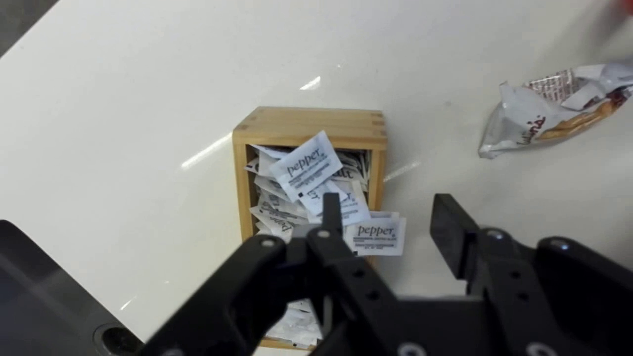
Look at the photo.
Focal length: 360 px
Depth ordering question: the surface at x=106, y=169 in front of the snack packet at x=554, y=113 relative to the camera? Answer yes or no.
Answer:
no
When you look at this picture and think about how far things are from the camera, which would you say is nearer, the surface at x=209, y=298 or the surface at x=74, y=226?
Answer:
surface at x=209, y=298
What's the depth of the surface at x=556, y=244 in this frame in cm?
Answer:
11.8
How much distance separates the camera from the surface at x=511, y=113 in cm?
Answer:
21.2
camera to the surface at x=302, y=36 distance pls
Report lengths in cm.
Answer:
24.0
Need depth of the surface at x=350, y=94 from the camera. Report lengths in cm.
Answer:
25.3
